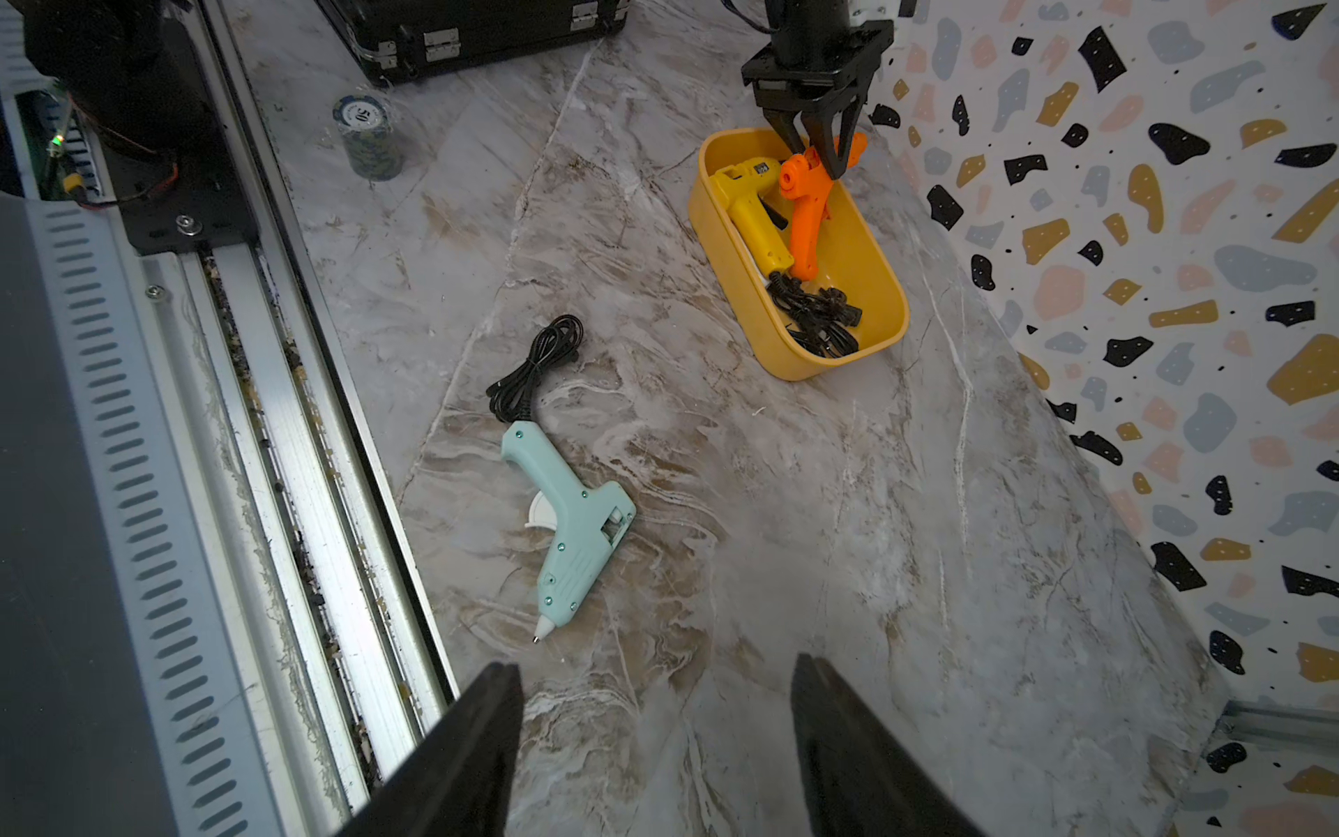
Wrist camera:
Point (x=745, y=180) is 5.7 cm above the work surface.
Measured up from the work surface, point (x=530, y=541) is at 0.0 cm.
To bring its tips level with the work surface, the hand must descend 26.3 cm.
